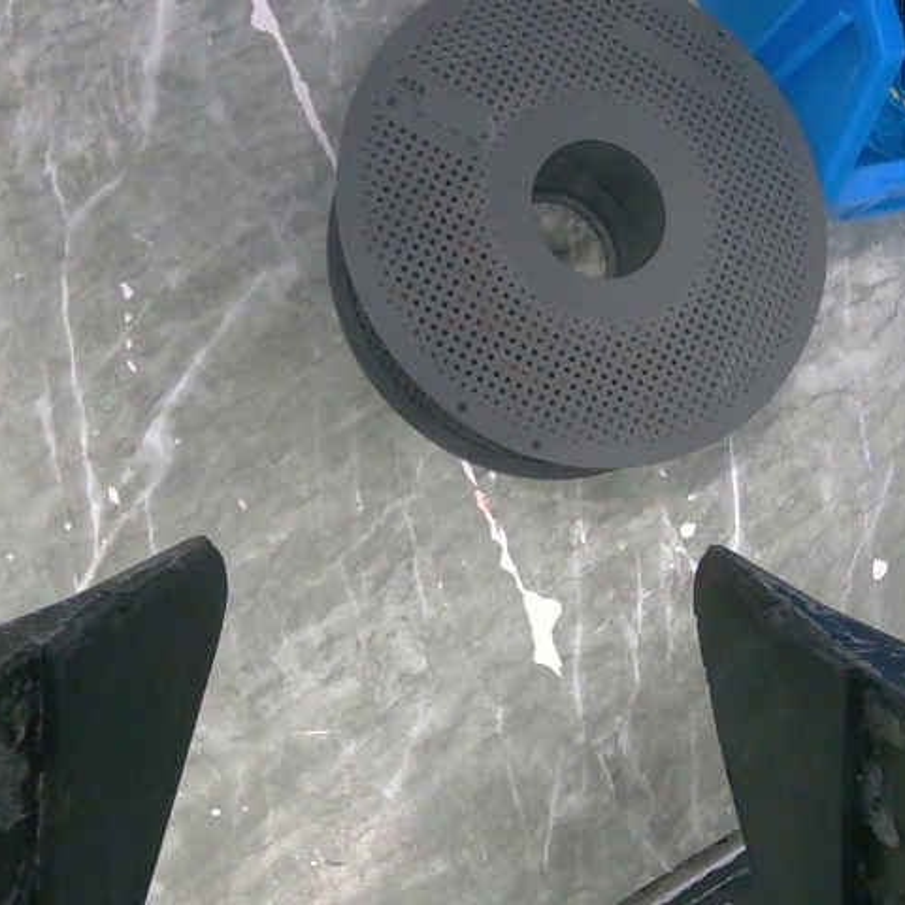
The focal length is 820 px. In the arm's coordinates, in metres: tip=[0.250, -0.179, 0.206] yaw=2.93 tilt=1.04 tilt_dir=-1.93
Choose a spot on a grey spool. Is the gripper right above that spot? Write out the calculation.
Grey spool: at (589, 104)
Spot straight below the gripper: (352, 559)
Error right in the picture ≈ 0.077 m
Error up in the picture ≈ 0.175 m
Picture right, in the arm's axes = (cos(yaw), sin(yaw)) = (cos(2.93), sin(2.93)) = (-0.978, 0.210)
Picture up, in the arm's axes = (-sin(yaw), cos(yaw)) = (-0.210, -0.978)
Move = error right × picture right + error up × picture up = 0.077 × (-0.978, 0.210) + 0.175 × (-0.210, -0.978) = (-0.112, -0.155) m
New position = tip + move = (0.250, -0.179) + (-0.112, -0.155) = (0.138, -0.334) m
Length of the move = √((-0.112)² + (-0.155)²) = 0.191 m
Lined up (within 0.02 m)? 0.191 ≥ 0.02, so no
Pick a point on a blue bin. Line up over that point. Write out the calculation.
Blue bin: at (828, 46)
Spot straight below the gripper: (352, 559)
Error right in the picture ≈ 0.170 m
Error up in the picture ≈ 0.204 m
Picture right, in the arm's axes = (cos(yaw), sin(yaw)) = (cos(2.93), sin(2.93)) = (-0.978, 0.210)
Picture up, in the arm's axes = (-sin(yaw), cos(yaw)) = (-0.210, -0.978)
Move = error right × picture right + error up × picture up = 0.170 × (-0.978, 0.210) + 0.204 × (-0.210, -0.978) = (-0.209, -0.164) m
New position = tip + move = (0.250, -0.179) + (-0.209, -0.164) = (0.041, -0.343) m
Length of the move = √((-0.209)² + (-0.164)²) = 0.266 m
Already lined up (within 0.02 m)? 0.266 ≥ 0.02, so no
